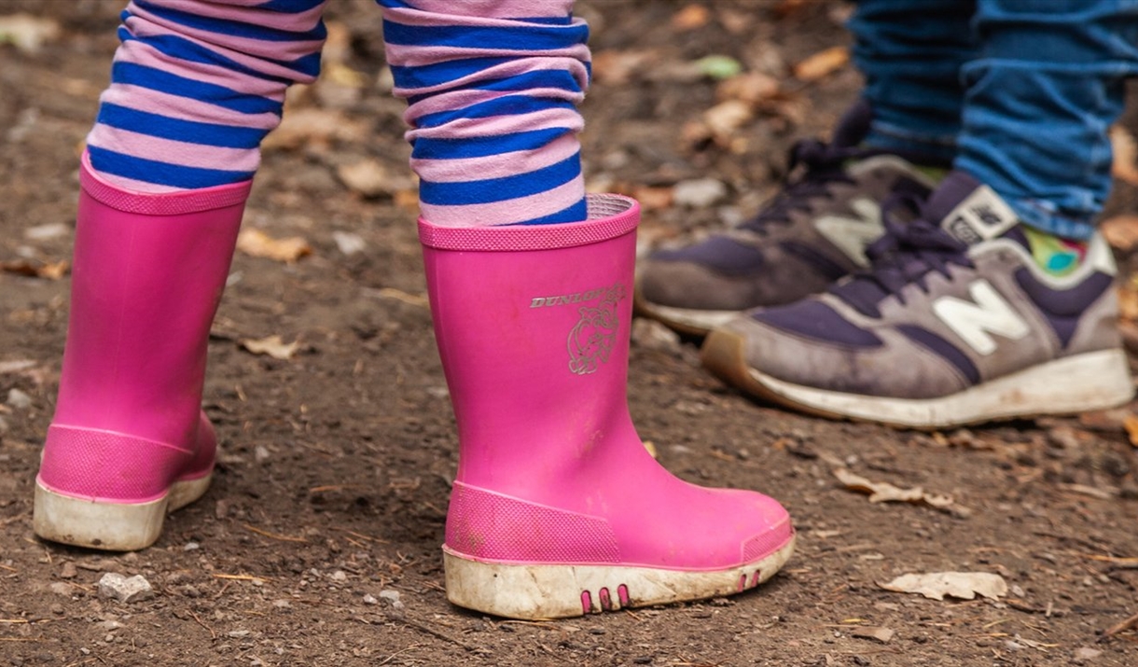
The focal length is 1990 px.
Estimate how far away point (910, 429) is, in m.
1.14
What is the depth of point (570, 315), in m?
0.85
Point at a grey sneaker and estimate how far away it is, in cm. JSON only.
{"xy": [941, 329], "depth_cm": 114.3}
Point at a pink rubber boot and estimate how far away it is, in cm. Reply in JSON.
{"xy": [569, 435], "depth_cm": 86.1}
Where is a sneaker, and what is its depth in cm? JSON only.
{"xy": [785, 236], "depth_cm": 124.6}
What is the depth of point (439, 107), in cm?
82.6
